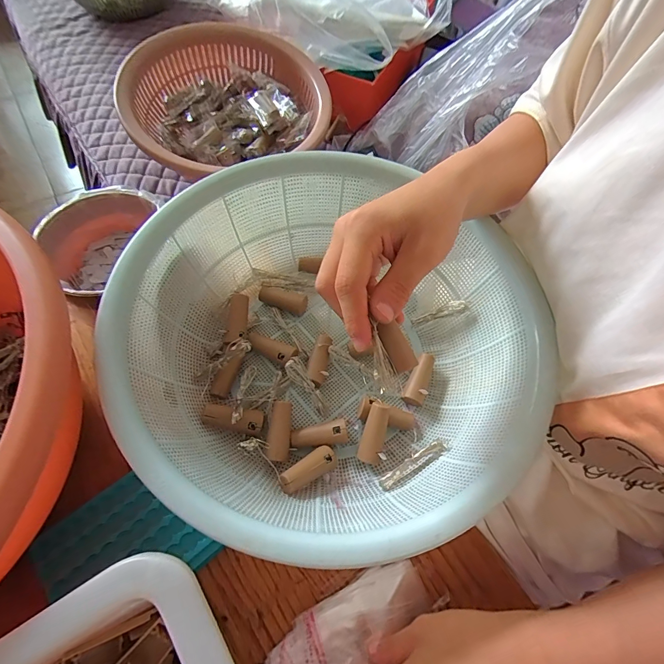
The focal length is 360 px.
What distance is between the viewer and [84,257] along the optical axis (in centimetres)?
36.1

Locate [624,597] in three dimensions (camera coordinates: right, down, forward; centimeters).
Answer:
(18.4, 16.7, 22.7)

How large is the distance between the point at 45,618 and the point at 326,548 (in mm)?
137

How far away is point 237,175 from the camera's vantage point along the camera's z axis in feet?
1.07

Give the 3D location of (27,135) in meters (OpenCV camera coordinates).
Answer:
(-1.074, -0.695, 1.273)

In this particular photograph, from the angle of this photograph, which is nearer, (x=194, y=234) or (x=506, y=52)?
(x=194, y=234)

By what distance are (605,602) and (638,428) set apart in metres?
0.12

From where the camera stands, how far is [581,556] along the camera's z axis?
0.28 metres

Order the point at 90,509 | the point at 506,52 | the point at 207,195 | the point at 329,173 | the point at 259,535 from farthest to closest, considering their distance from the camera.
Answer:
the point at 506,52
the point at 329,173
the point at 207,195
the point at 90,509
the point at 259,535

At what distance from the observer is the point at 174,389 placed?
300 millimetres

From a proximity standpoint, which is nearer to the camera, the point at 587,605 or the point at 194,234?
the point at 587,605

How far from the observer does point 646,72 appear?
192 mm

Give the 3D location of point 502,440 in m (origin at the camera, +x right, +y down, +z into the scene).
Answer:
(0.119, 0.076, 0.252)

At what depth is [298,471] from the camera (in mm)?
285

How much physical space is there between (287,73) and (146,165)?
0.27 meters

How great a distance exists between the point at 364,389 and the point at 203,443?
0.506 ft

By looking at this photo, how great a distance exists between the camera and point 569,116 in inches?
10.94

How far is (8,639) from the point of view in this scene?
6.50 inches

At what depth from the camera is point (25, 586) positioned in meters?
0.25

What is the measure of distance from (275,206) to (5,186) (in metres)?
1.27

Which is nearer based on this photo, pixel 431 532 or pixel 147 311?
pixel 431 532

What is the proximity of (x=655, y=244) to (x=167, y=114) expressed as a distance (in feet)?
2.05

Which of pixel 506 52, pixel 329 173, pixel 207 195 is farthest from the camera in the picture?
pixel 506 52
